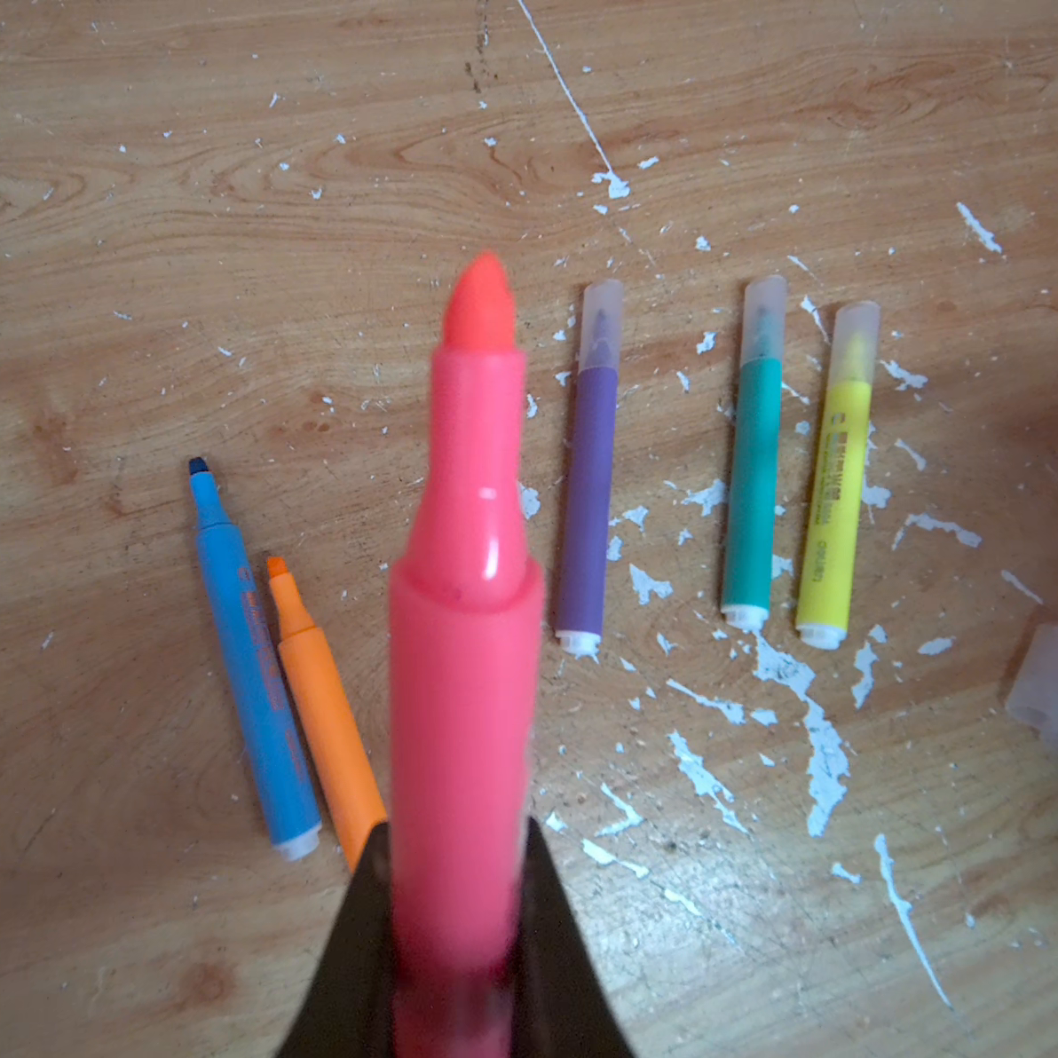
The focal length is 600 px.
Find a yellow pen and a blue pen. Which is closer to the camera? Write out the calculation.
Yellow pen: at (832, 526), depth ~ 22.0 cm
Blue pen: at (246, 645), depth ~ 18.8 cm
Compare the depths: 18.8 < 22.0
Answer: blue pen
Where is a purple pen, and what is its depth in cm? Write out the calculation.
Position in the image: (601, 301)
Opposite edges: (576, 655), (608, 281)
Apparent size = sqrt((608 - 576)**2 + (655 - 281)**2) = 375 px
Actual size ~ 13.4 cm
Distance from the camera = focal length * actual size / apparent size = 600 * 13.4 / 375 = 21.4 cm
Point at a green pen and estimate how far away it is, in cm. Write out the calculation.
Position in the image: (749, 545)
Opposite edges: (744, 630), (764, 278)
Apparent size = sqrt((764 - 744)**2 + (630 - 278)**2) = 353 px
Actual size ~ 13.4 cm
Distance from the camera = focal length * actual size / apparent size = 600 * 13.4 / 353 = 22.8 cm
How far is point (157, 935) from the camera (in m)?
0.178
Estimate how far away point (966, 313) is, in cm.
26.5
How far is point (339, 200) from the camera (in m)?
0.245
